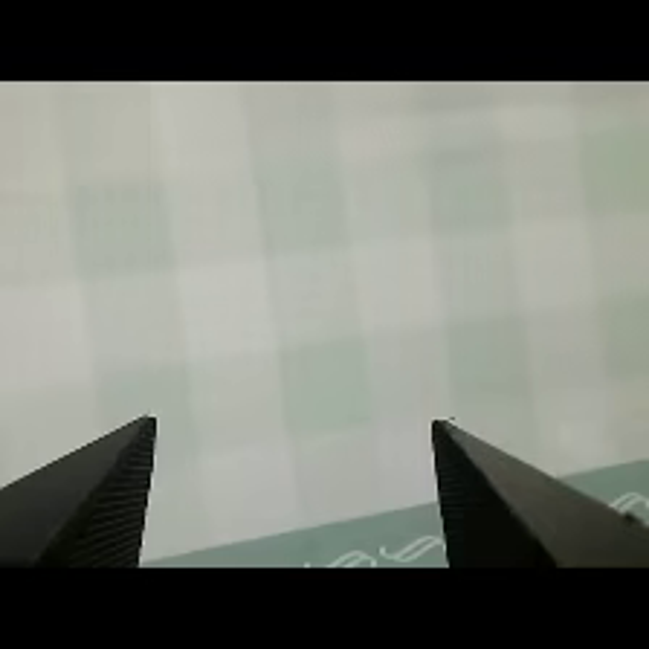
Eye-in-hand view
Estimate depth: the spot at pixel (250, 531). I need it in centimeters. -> 29.8
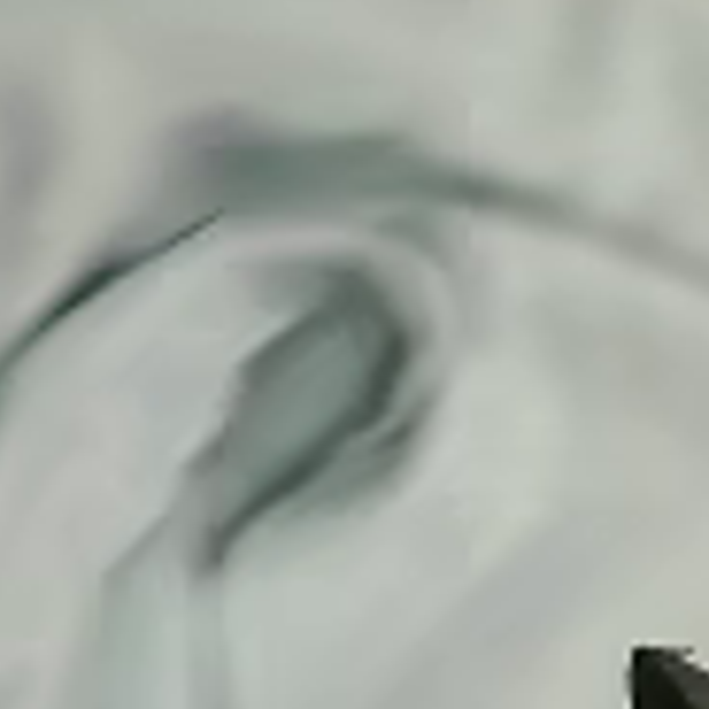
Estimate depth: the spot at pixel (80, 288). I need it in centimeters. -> 23.8
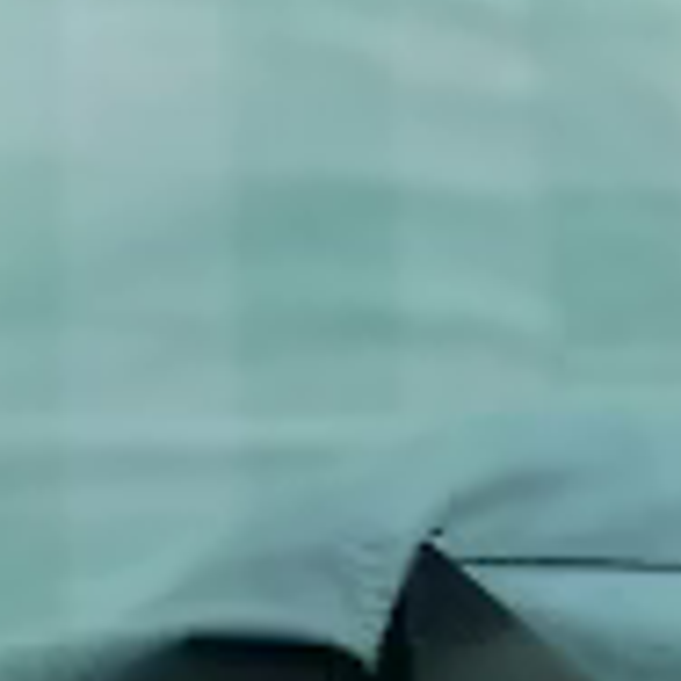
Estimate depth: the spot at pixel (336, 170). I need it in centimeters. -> 40.1
